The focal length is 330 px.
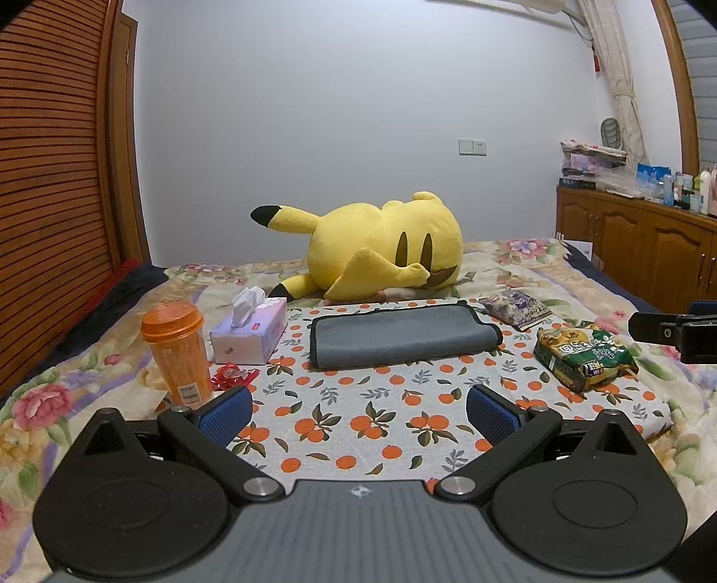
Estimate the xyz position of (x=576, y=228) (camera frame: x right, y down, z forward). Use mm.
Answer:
(1240, -472, 1600)

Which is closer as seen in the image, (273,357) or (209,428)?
(209,428)

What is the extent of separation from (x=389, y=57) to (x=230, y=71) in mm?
877

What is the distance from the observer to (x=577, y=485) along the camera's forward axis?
51mm

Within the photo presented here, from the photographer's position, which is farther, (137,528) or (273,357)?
(273,357)

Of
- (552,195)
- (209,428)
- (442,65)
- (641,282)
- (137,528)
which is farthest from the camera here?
(552,195)

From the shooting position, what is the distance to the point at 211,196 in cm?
165.5

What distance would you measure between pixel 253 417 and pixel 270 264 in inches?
30.80

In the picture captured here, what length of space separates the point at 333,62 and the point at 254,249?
1.15 m

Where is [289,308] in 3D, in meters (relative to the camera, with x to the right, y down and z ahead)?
(-0.166, -0.004, 0.752)

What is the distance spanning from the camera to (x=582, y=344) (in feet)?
1.35

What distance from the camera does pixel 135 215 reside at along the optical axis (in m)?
1.53

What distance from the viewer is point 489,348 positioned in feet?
1.61

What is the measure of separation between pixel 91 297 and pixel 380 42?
179.6 centimetres

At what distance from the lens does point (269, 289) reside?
34.32 inches

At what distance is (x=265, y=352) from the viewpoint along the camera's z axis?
49.2 centimetres

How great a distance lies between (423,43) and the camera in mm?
1393

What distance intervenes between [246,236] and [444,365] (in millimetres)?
1582

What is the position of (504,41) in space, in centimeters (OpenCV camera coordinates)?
(85.2, -161.4, 136.6)

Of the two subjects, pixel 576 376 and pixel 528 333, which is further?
pixel 528 333

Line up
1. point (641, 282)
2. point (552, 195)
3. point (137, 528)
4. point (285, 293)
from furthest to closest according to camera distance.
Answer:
point (552, 195) > point (641, 282) > point (285, 293) > point (137, 528)

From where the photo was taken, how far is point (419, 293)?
2.620 ft

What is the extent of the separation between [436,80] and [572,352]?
1718mm
